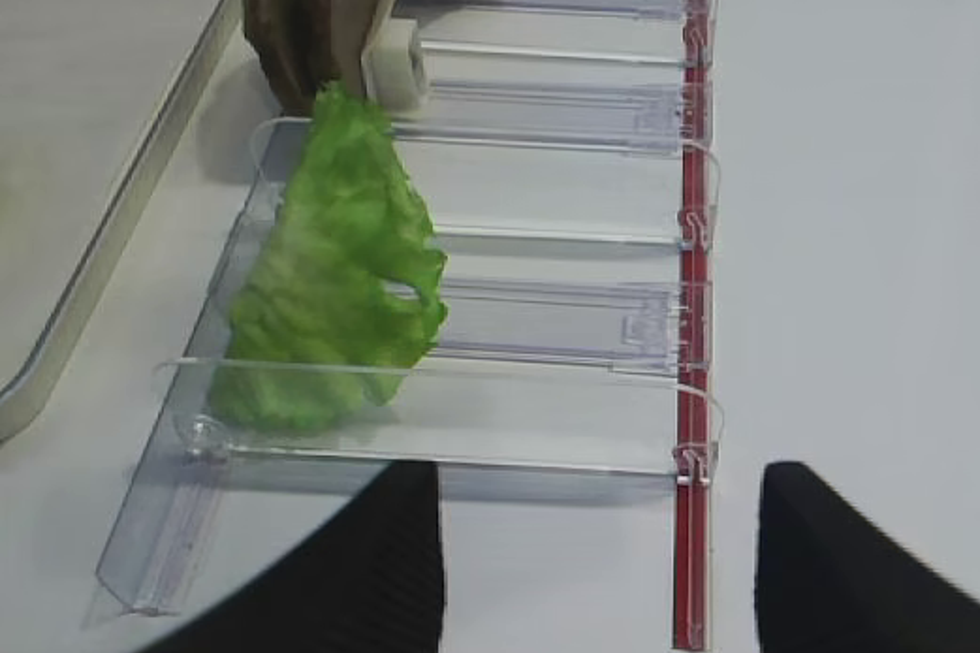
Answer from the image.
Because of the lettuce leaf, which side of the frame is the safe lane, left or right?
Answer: Right.
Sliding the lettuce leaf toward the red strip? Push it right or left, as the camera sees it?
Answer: Right.
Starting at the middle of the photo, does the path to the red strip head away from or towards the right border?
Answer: Towards.
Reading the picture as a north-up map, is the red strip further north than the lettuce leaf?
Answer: No.
